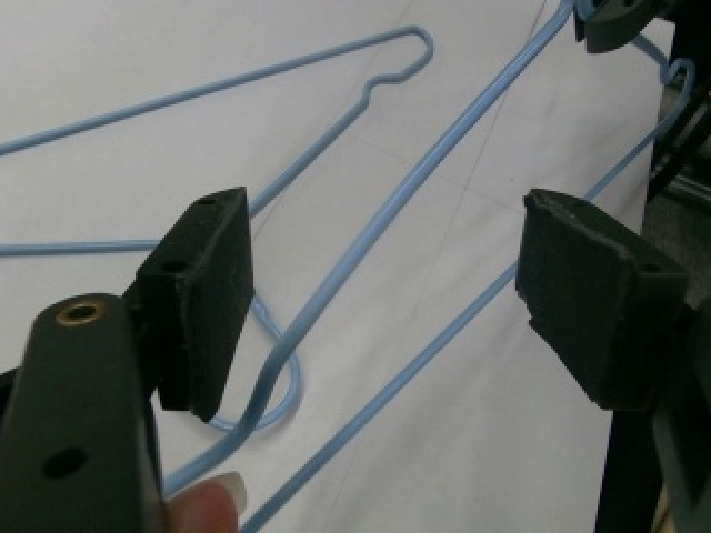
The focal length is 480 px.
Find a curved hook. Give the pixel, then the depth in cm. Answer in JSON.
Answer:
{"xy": [296, 385], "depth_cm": 21.9}

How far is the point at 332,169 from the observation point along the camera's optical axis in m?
0.281

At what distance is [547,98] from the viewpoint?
0.335 metres

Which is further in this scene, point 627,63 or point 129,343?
point 627,63

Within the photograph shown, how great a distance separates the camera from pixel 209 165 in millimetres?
271

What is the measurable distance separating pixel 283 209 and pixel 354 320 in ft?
0.242

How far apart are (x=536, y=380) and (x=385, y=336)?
0.078 metres

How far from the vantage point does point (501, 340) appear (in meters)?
0.245

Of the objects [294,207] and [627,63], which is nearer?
[294,207]

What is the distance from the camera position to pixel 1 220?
238mm

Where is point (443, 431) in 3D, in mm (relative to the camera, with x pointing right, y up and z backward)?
(40, -76, -220)

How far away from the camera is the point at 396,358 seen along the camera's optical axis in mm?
233

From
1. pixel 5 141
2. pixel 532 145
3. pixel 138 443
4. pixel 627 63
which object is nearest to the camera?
pixel 138 443

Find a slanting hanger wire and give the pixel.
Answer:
[412,180]

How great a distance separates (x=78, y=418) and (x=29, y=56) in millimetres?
320

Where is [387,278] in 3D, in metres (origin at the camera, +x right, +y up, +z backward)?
(0.017, -0.006, -0.253)

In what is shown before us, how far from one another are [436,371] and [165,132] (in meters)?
0.202

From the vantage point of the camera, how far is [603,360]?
0.275 feet

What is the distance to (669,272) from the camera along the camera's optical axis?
0.076 meters
